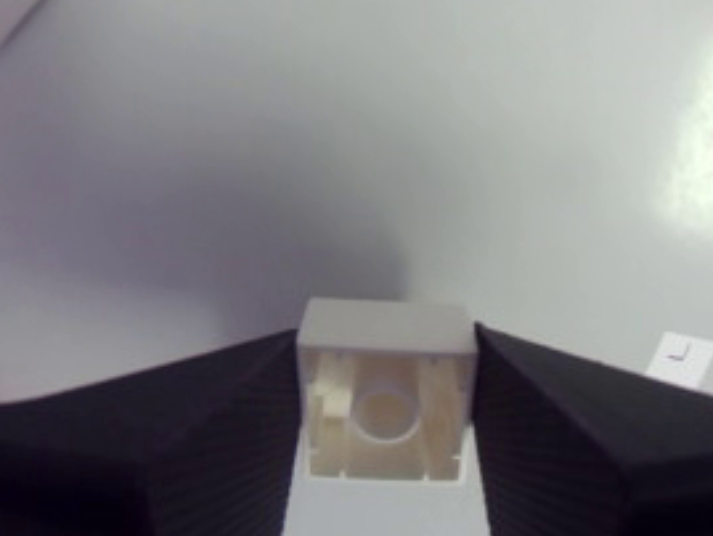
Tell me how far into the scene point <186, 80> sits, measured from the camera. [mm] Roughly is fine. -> 122 millimeters
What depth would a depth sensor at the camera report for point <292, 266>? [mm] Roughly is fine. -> 135 millimeters
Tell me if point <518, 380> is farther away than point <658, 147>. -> no
